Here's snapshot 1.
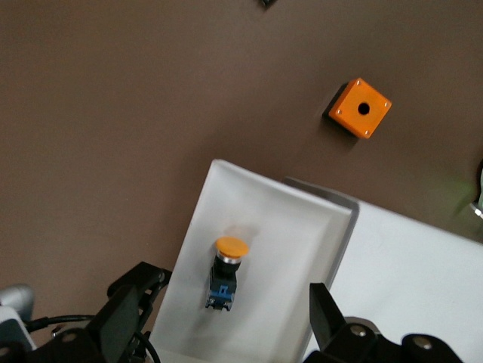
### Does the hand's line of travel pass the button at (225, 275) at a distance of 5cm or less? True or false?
false

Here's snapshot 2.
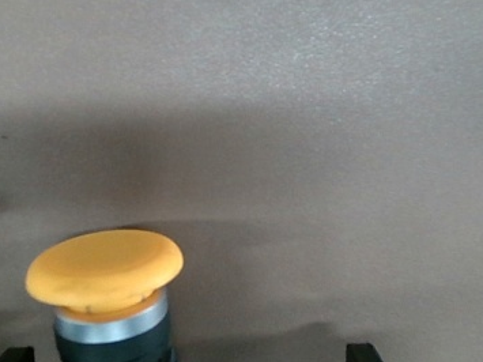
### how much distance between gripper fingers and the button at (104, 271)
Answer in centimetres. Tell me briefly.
About 5.1cm from the button at (104, 271).

